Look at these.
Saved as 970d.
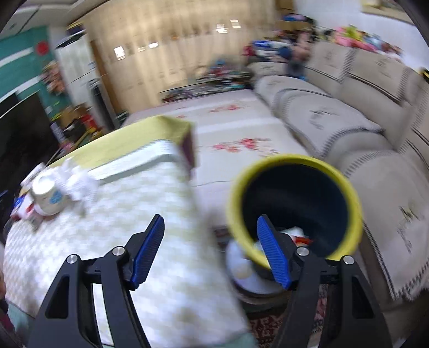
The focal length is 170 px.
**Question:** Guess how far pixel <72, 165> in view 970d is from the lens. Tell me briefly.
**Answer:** 312 millimetres.

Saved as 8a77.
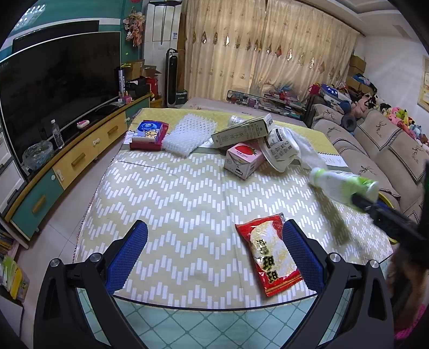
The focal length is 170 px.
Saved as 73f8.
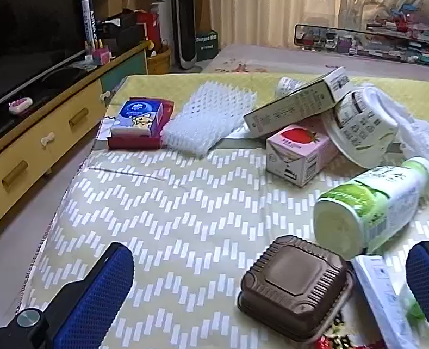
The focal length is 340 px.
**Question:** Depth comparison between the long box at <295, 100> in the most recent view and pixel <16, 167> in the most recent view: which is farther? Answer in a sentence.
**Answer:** The more distant is pixel <16, 167> in the most recent view.

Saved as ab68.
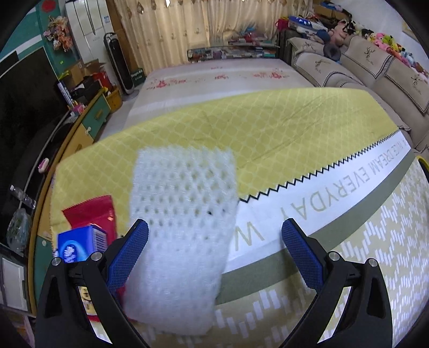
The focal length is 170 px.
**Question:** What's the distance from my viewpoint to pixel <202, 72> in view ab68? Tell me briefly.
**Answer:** Roughly 1559 millimetres from the viewpoint.

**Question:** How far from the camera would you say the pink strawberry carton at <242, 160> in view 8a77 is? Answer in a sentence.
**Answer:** The depth is 285 millimetres.

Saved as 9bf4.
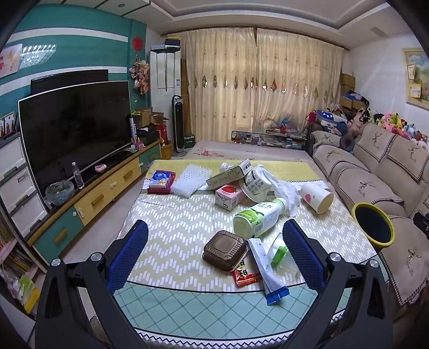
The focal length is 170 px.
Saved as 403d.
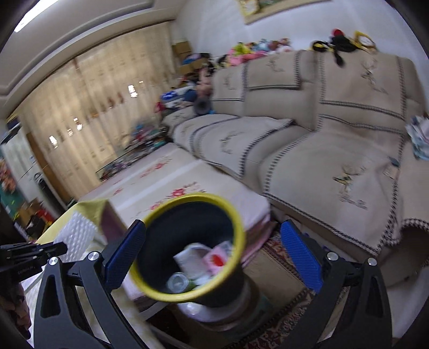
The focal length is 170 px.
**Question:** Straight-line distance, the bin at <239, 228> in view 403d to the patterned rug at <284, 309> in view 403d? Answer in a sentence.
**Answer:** It comes to 693 millimetres.

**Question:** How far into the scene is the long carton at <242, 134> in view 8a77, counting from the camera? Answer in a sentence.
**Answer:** It's about 314 millimetres away.

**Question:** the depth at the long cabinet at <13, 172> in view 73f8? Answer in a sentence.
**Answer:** Its depth is about 1325 millimetres.

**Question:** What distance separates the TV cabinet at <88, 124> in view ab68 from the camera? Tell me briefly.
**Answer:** Depth: 1176 millimetres.

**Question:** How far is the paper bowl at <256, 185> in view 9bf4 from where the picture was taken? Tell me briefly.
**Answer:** 411 millimetres from the camera.

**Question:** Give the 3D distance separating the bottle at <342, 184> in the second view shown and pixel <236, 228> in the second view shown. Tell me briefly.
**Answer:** 199 millimetres

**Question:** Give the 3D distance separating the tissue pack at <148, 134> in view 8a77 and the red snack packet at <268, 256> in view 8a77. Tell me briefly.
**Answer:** Estimated: 316 millimetres.

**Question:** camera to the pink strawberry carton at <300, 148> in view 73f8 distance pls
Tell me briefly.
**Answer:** Somewhere near 333 millimetres.

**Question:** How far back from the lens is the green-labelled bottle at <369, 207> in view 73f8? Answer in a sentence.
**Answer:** That's 227 millimetres.

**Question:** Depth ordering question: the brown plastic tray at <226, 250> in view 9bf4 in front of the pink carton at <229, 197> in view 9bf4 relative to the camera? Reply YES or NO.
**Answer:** YES

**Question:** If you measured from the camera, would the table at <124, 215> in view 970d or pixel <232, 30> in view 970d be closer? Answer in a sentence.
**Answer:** Pretty sure it's the table at <124, 215> in view 970d.

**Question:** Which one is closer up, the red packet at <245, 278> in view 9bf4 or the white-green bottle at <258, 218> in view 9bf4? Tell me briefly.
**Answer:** The red packet, it seems.

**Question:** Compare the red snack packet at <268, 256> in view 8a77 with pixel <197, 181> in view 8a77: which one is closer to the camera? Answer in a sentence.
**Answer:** The red snack packet at <268, 256> in view 8a77 is nearer.

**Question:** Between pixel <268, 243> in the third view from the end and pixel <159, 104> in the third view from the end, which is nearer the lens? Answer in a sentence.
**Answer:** That's pixel <268, 243> in the third view from the end.

